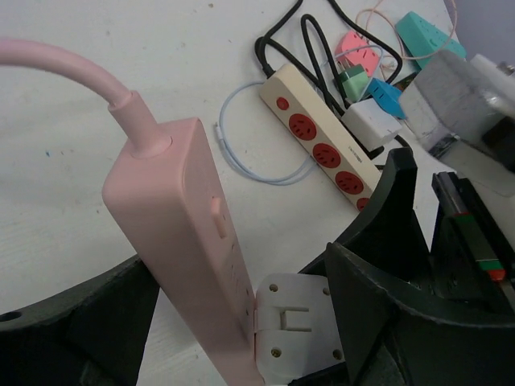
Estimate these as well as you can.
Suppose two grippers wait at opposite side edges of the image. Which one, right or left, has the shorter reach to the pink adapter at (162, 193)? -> Left.
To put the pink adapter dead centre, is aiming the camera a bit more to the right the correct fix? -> No.
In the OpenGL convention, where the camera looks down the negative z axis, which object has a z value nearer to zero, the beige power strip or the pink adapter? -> The pink adapter.
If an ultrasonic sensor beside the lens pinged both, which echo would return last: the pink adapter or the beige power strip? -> The beige power strip.
